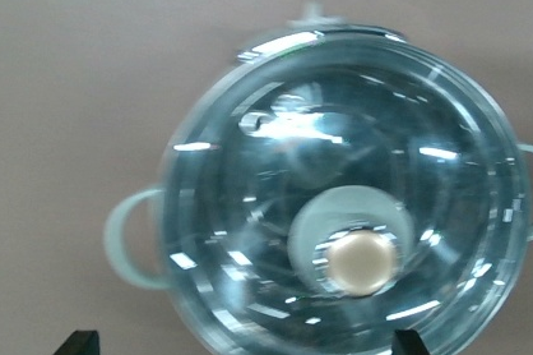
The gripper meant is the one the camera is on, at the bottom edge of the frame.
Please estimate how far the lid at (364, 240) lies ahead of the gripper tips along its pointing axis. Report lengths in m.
approx. 0.091 meters
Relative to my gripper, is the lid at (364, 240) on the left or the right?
right
